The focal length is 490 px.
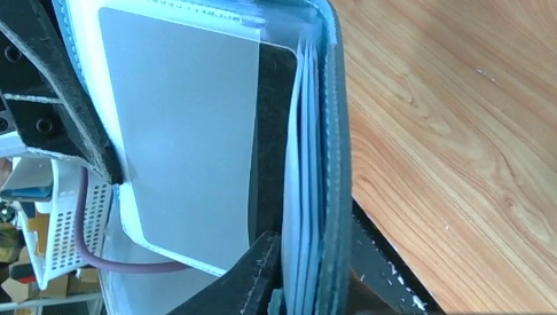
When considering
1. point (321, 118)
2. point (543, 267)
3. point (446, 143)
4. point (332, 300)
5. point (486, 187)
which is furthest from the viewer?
point (446, 143)

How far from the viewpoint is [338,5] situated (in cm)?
36.1

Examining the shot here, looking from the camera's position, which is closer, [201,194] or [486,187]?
[201,194]

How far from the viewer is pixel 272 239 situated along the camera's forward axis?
0.134 meters

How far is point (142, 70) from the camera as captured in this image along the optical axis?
142 mm

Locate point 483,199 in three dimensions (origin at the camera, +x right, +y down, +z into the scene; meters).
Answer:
(0.107, 0.022, 0.249)

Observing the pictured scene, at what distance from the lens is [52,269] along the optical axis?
2.855 ft

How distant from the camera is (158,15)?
13.0 centimetres

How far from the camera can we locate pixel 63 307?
402.3 centimetres

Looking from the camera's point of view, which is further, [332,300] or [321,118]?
[321,118]

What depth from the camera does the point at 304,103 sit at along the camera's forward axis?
0.343ft

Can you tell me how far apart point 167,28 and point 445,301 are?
216 mm

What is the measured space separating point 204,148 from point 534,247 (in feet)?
0.551

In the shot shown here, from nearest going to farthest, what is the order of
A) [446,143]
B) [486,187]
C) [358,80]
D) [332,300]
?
[332,300] < [486,187] < [446,143] < [358,80]

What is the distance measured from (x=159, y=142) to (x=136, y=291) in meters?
0.655

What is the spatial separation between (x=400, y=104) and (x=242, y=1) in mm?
205

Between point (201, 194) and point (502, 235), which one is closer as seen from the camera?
point (201, 194)

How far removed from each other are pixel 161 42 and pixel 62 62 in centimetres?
4.6

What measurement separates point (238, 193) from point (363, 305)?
7.5 cm

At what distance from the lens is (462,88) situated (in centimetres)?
26.4

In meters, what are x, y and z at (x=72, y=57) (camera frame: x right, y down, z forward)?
(-0.062, -0.030, 0.156)

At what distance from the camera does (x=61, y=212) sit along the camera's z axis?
31.92 inches

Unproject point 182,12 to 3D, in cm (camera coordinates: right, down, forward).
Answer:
(-2.3, -3.6, 12.6)
